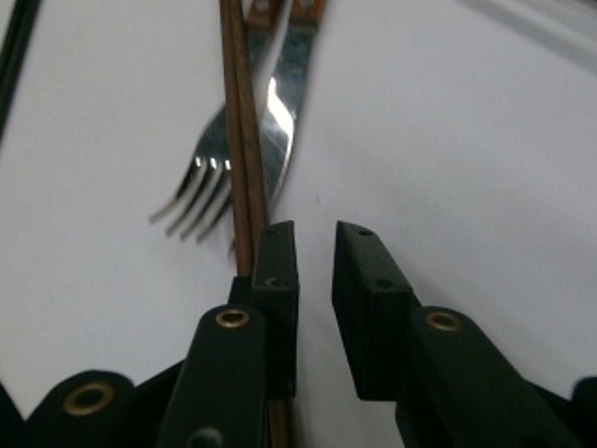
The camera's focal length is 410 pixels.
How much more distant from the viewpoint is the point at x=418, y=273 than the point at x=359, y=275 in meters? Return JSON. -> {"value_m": 0.059}
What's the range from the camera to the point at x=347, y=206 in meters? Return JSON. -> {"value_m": 0.148}
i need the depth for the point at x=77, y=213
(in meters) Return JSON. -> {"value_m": 0.152}
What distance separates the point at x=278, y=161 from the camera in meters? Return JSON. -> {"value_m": 0.154}
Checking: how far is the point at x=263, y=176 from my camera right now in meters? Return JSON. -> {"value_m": 0.153}
